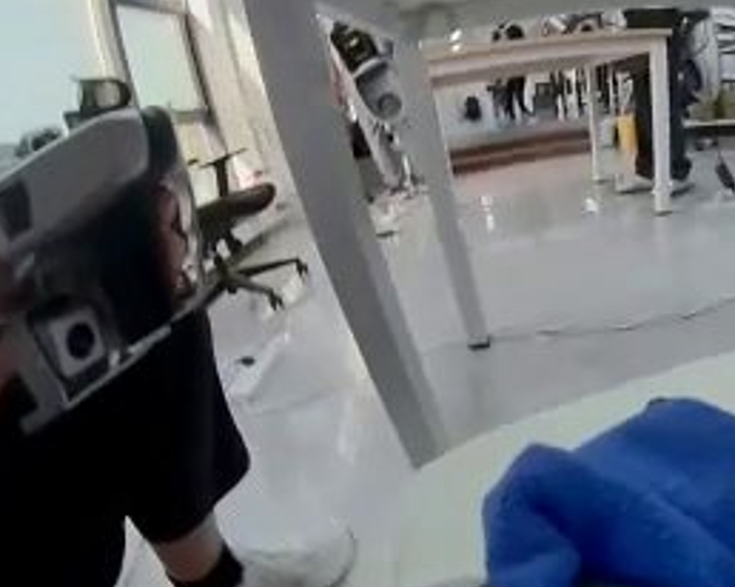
which of point (354, 203) and point (232, 121) does the camera see from farther away
Tell me briefly.
=> Seen from the camera, of point (354, 203) and point (232, 121) the further one is point (232, 121).
For point (217, 269) and point (568, 337), how much farther from the camera is the first? Tell me briefly.
=> The front-to-back separation from point (568, 337) back to point (217, 269) is 109.8 centimetres.
What distance is point (297, 383) from the camera at? Tell me briefly.
=> The z-distance from the camera to point (297, 383) is 121.1 centimetres.
Looking from the camera, how much further away is point (317, 391) than point (309, 123)? Tell me briefly.
=> Behind point (309, 123), at a greater camera distance, sits point (317, 391), by 71.0 centimetres.
Q: distance between point (232, 121) and point (568, 337)? Tell me briefly.
=> The vector from point (232, 121) to point (568, 337) has a length of 341.3 centimetres.
